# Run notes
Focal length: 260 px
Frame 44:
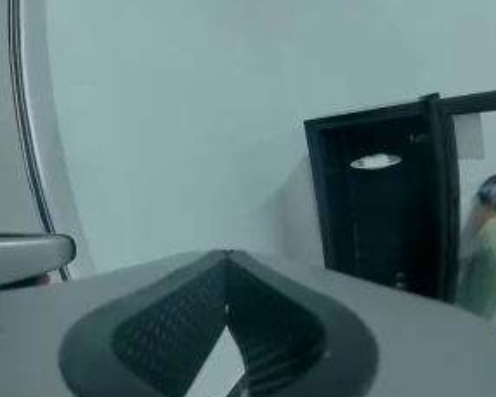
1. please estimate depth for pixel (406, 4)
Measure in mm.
812 millimetres.
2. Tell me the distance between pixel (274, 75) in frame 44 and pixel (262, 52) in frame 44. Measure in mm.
139 millimetres.
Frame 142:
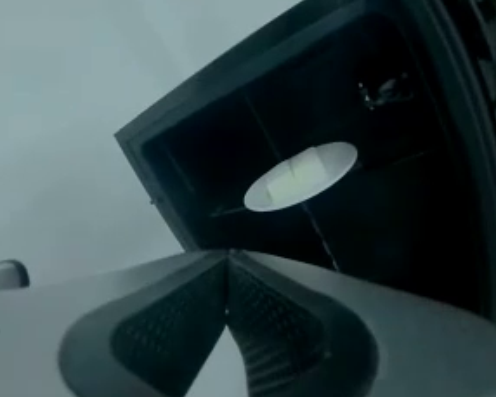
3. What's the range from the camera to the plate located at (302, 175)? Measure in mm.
308 millimetres.
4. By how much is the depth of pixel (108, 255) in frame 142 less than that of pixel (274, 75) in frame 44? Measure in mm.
600 millimetres.
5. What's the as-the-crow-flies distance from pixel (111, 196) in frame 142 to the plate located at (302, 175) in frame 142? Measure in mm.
523 millimetres.
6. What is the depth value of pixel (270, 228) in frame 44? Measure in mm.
1213 millimetres.
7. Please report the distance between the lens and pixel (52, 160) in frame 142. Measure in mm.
524 millimetres.
